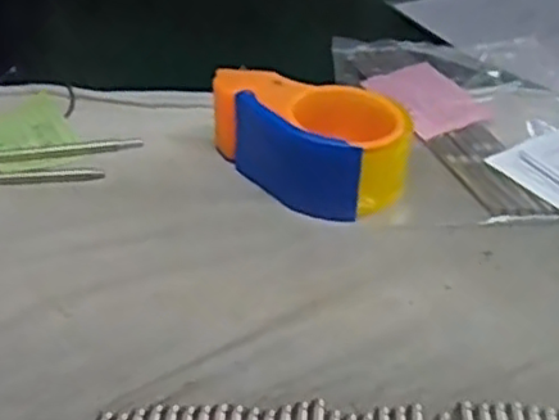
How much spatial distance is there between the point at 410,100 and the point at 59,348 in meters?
0.34

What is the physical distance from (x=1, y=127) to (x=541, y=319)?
0.43 m

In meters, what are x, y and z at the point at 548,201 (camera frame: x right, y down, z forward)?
(0.179, -0.006, 0.529)

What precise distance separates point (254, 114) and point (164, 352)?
182 millimetres

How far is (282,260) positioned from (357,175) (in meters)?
0.07

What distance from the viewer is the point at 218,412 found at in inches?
15.52

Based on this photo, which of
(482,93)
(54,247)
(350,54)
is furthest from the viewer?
(350,54)

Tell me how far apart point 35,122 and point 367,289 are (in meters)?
0.31

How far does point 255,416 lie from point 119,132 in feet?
1.02

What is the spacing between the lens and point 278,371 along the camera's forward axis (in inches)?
16.43

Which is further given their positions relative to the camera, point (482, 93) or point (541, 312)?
point (482, 93)

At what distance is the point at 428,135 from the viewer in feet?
1.95

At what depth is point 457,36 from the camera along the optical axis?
0.76 m

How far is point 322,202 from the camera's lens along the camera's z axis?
0.53m

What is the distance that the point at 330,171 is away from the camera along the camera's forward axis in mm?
512

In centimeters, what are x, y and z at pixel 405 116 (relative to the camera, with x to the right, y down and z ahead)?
(8.7, -6.4, 54.5)

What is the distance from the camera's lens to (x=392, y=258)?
1.626 feet

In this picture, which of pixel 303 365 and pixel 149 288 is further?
pixel 149 288

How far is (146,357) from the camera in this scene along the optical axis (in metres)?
0.43

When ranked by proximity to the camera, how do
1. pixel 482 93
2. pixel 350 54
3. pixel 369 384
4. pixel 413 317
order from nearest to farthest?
pixel 369 384 → pixel 413 317 → pixel 482 93 → pixel 350 54

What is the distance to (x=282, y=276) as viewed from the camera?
0.49 m

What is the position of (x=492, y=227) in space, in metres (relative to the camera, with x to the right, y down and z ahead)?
(0.139, 0.012, 0.516)

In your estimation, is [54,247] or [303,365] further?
[54,247]
